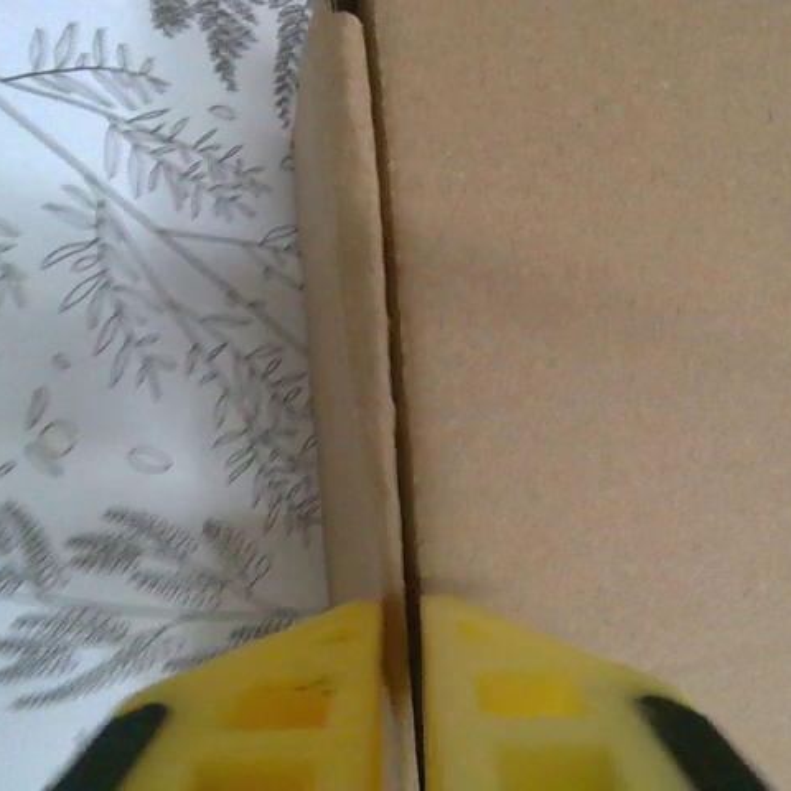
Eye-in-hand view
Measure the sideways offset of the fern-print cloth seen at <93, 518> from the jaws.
2.3 in left
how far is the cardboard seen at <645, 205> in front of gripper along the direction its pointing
1.7 in
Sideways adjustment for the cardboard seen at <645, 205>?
1.6 in right
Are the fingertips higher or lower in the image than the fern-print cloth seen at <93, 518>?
lower
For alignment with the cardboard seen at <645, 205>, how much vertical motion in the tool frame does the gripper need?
2.1 in up
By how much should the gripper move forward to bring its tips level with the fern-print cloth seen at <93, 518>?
1.1 in
